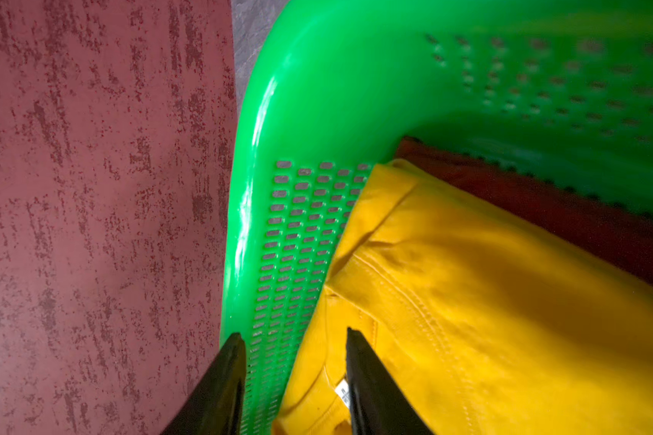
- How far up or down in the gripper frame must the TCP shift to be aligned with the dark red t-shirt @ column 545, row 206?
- up 4.3 centimeters
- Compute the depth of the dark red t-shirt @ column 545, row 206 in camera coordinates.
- 9.6 centimeters
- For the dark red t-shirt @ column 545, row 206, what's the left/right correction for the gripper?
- right 9.4 centimeters
